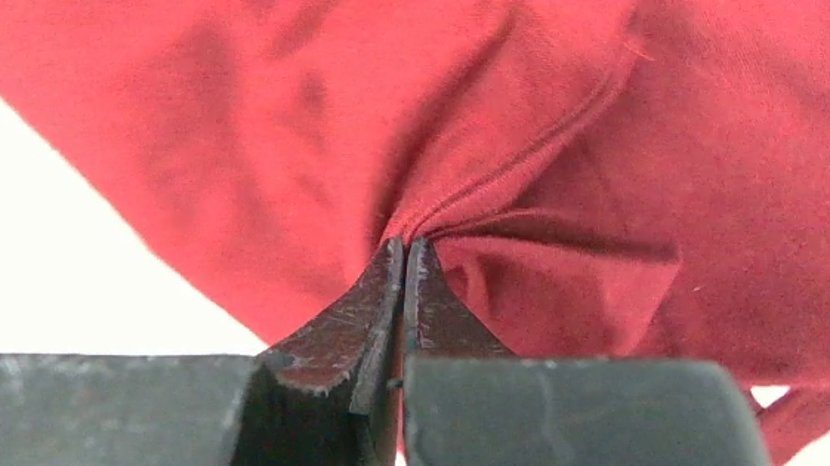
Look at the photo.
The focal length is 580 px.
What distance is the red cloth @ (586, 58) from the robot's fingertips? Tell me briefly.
About 71 mm from the red cloth @ (586, 58).

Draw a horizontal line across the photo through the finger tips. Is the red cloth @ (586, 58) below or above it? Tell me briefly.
The red cloth @ (586, 58) appears above the finger tips in the photo.

